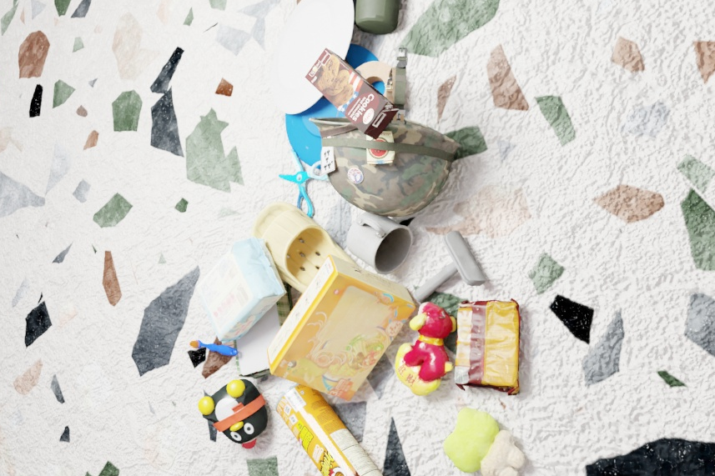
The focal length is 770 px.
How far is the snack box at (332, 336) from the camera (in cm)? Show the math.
Edges: (377, 274), (302, 384)
Real size across the line of sight ≈ 20.4 cm
Size in the image = √((377 − 302)² + (384 − 274)²) = 133 px
Depth = focal length × real size / size in the image = 770 × 20.4 / 133 = 118.1 cm
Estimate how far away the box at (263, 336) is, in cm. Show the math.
Edges: (285, 284), (254, 378)
Real size across the line of sight ≈ 17.2 cm
Size in the image = √((285 − 254)² + (378 − 284)²) = 99 px
Depth = focal length × real size / size in the image = 770 × 17.2 / 99 = 133.8 cm
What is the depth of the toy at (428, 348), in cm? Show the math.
Edges: (445, 311), (411, 391)
Real size across the line of sight ≈ 12.9 cm
Size in the image = √((445 − 411)² + (391 − 311)²) = 87 px
Depth = focal length × real size / size in the image = 770 × 12.9 / 87 = 114.2 cm
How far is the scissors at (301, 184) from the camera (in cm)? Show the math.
Edges: (293, 151), (311, 217)
Real size across the line of sight ≈ 11.9 cm
Size in the image = √((311 − 293)² + (217 − 151)²) = 68 px
Depth = focal length × real size / size in the image = 770 × 11.9 / 68 = 134.8 cm
